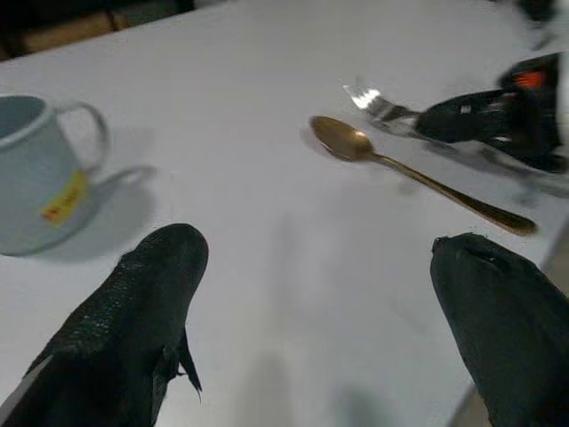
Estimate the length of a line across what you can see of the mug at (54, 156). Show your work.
Real span ≈ 9.0 cm
Endpoints: (54, 104), (54, 243)
Span in pixels = 243 - 104 = 139 px
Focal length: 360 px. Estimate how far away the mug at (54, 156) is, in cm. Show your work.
Distance from the camera = focal length * real span / span in pixels = 360 * 9.0 / 139 = 23.3 cm
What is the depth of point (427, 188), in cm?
26.6
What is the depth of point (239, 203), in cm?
26.6
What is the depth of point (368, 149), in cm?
29.4
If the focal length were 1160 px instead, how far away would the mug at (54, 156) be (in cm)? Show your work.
Distance from the camera = focal length * real span / span in pixels = 1160 * 9.0 / 139 = 75.1 cm
